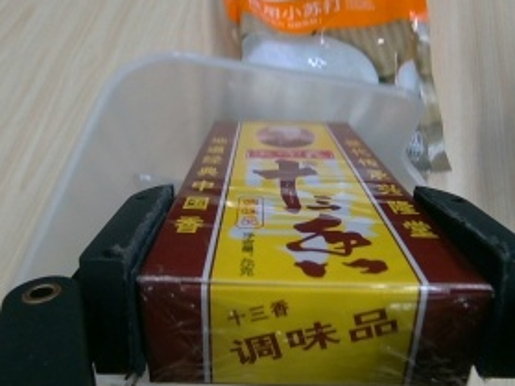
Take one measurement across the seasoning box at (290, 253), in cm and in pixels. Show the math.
Real span ≈ 5.9 cm
Opposite edges: (150, 251), (460, 256)
Apparent span = sqrt((460 - 150)^2 + (256 - 251)^2) = 310 px
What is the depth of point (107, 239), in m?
0.074
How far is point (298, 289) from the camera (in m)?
0.068
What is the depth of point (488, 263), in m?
0.070
